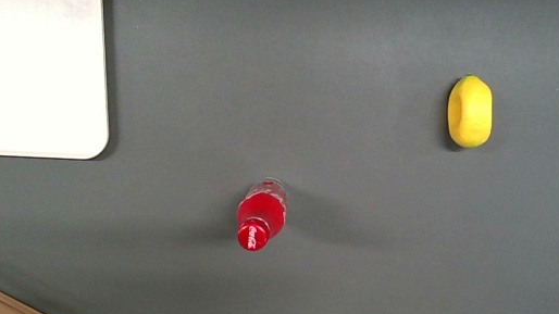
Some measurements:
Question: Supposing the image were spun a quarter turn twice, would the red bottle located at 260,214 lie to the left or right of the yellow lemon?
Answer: Right

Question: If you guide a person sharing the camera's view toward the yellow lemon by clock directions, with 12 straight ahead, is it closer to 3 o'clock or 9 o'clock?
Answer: 3 o'clock

